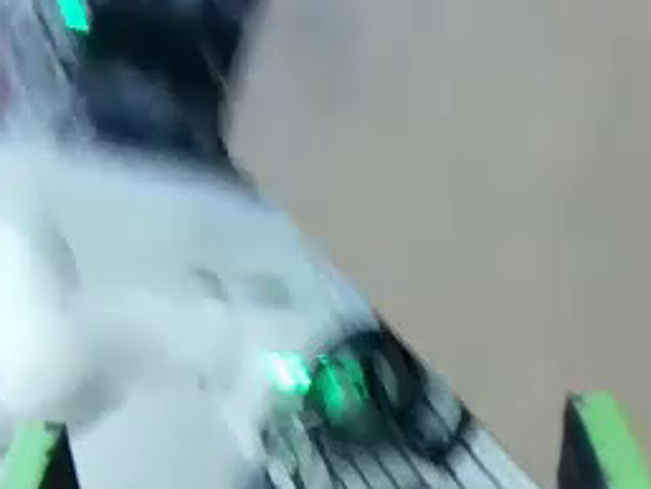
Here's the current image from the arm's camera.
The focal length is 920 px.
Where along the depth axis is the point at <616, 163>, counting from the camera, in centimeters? I'd estimate 54.5 centimeters.
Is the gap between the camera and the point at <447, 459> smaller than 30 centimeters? no
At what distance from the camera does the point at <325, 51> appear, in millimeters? 919 millimeters from the camera.
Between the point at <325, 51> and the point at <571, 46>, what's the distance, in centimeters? Straight line: 37.2 centimeters.
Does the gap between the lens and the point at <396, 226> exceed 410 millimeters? yes
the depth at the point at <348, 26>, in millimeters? That's 884 millimeters.
